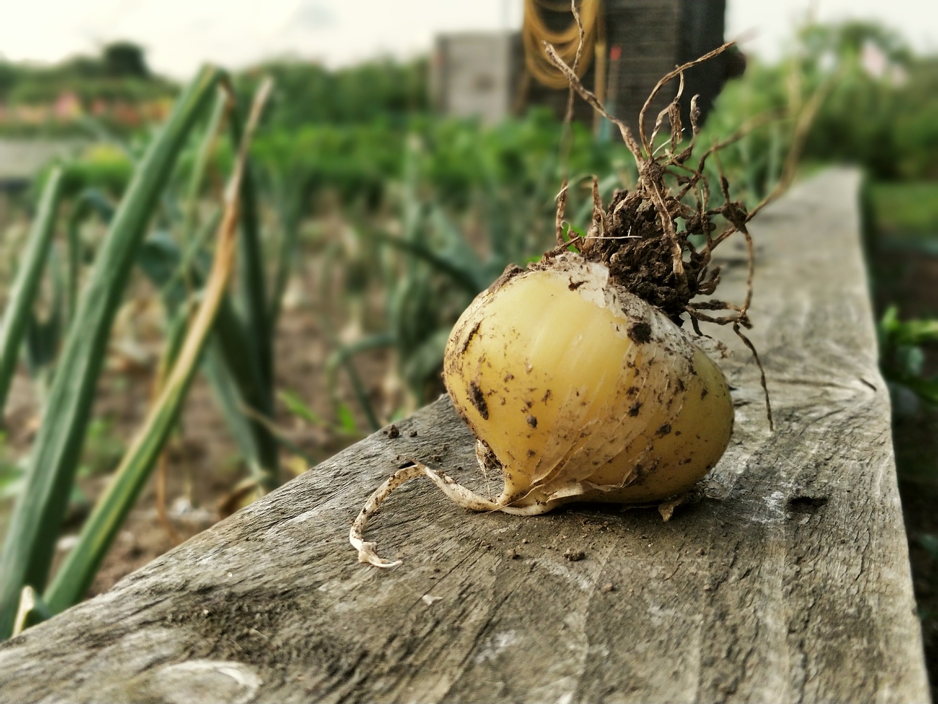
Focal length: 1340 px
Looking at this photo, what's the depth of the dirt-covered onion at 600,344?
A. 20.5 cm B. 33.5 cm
B
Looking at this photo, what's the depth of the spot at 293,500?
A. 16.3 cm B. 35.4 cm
B
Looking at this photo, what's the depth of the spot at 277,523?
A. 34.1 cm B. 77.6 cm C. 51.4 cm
A
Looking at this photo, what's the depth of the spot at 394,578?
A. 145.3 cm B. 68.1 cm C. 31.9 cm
C
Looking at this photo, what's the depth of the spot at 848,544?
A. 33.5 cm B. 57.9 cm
A
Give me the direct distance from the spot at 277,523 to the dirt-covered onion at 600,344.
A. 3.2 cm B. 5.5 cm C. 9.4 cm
C
